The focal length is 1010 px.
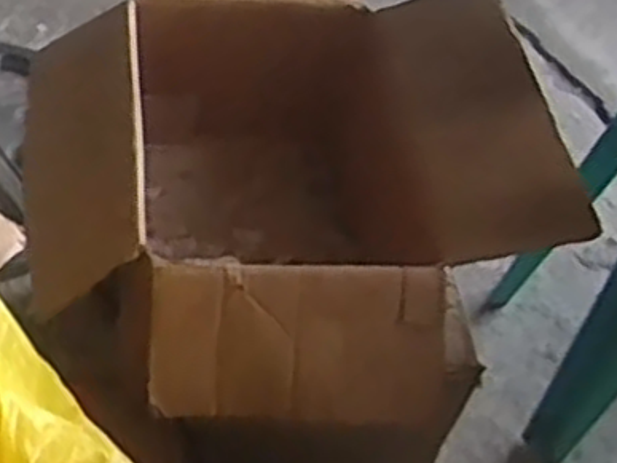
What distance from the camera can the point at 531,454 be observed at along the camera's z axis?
1.293m

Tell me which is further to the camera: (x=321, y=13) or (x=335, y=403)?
(x=321, y=13)

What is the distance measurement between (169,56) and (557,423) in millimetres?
617

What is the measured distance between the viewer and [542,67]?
1885 millimetres

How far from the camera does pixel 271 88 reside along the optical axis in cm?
110.1

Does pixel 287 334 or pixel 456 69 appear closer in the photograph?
pixel 287 334

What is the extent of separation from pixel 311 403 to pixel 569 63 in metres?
1.226

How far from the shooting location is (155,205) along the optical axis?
42.97 inches

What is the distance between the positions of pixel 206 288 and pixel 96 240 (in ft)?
0.356

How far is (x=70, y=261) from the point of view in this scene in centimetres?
84.8

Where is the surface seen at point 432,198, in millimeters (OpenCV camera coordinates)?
(102, -28, 864)

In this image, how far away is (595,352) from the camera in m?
1.164

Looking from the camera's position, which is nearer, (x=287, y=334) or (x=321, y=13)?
(x=287, y=334)

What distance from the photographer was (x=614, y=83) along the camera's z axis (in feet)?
6.072

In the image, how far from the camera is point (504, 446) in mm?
1261

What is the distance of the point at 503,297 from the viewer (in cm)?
148.0

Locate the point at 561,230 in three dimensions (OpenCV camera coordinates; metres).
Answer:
(0.204, -0.002, 0.858)

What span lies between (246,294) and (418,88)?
1.072 feet

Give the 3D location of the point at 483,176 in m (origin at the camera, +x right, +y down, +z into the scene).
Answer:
(0.145, -0.047, 0.868)

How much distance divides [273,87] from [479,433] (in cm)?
50.5

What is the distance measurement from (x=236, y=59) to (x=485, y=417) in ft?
1.786
